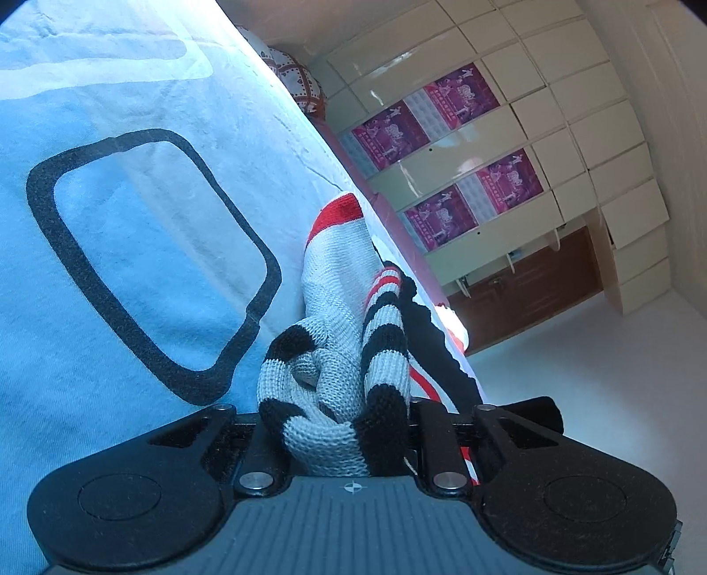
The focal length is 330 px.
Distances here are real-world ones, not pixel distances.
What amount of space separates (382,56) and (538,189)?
152.6 centimetres

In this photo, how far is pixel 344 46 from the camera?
5.956 feet

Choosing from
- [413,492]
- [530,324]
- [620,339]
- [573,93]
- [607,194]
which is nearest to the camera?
[413,492]

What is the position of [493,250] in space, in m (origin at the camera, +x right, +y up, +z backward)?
(1.148, 0.468, -2.514)

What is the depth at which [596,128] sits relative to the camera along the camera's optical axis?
1.75 meters

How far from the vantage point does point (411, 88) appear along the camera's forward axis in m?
1.94

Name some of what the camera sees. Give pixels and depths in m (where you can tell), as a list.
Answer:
- cream wardrobe (552, 132): 1.887 m
- sweater (336, 363)
- light blue sheet (132, 310)

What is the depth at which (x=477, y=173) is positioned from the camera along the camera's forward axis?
220.6 cm

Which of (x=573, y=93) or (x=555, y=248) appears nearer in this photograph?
(x=573, y=93)

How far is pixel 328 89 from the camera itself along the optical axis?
79.32 inches

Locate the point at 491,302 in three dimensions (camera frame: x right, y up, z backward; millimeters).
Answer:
(1435, 50, -3236)

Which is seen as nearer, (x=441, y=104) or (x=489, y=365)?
(x=441, y=104)

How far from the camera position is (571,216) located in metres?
2.20

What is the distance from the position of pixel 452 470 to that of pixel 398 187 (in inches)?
98.83

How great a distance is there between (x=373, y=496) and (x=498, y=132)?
2.57 metres

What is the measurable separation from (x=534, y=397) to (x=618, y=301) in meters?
1.36

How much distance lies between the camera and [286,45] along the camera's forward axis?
4.353 feet

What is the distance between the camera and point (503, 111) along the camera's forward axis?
6.236ft
